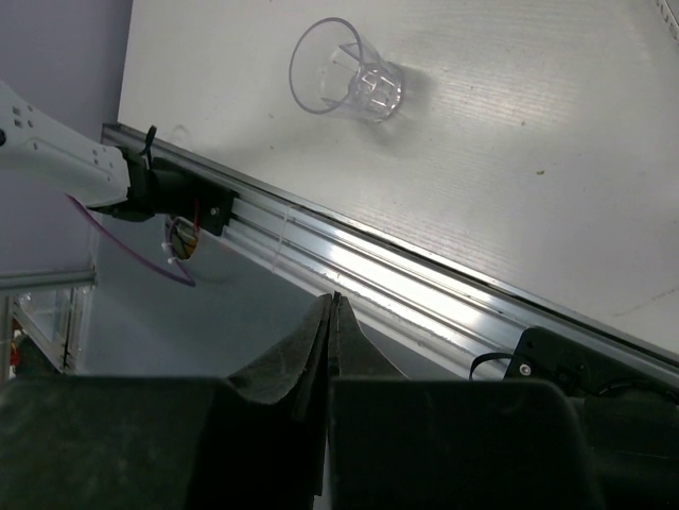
Along the camera's viewing axis, the surface at (283, 369) is 0.081 metres out.
The surface at (277, 225) has a depth from the camera of 0.537 metres.
The distance separating the surface at (193, 340) and the surface at (141, 129) is roughly 0.374 metres.
